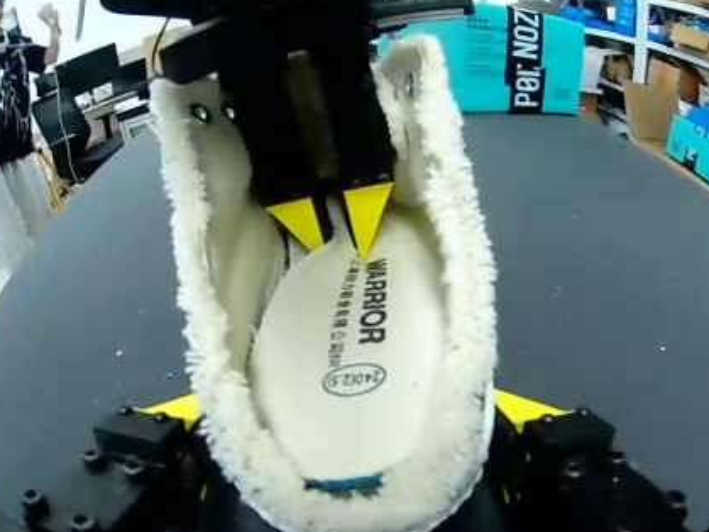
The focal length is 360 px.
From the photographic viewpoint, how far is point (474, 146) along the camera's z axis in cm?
30.3

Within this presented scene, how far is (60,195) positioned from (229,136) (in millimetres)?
2788

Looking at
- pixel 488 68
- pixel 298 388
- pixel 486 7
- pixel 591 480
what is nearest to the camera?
pixel 591 480

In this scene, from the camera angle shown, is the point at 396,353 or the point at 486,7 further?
the point at 486,7

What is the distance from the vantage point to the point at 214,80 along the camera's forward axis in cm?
11.7

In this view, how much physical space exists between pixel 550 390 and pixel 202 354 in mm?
113

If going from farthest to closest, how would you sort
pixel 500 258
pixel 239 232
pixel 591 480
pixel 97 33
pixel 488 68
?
pixel 97 33 → pixel 488 68 → pixel 500 258 → pixel 239 232 → pixel 591 480

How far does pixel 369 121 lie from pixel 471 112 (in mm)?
337

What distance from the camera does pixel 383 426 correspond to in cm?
7.8

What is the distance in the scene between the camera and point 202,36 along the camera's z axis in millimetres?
96

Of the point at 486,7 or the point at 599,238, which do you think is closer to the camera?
the point at 599,238

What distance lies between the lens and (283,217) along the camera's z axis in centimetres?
14.2

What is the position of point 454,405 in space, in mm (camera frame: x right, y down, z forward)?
(20, 28, 65)

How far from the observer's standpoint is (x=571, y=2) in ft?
7.166

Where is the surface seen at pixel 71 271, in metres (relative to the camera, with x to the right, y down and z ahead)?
(-0.196, 0.005, 0.190)

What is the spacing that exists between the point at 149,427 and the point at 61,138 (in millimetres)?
2423

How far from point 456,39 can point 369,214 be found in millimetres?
331

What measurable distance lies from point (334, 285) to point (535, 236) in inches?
4.99

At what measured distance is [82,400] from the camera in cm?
11.2

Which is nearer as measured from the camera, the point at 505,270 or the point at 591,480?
the point at 591,480

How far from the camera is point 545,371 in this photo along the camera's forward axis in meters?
0.115

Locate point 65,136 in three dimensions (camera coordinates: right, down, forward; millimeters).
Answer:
(-1794, -792, 1548)

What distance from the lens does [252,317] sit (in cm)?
11.3
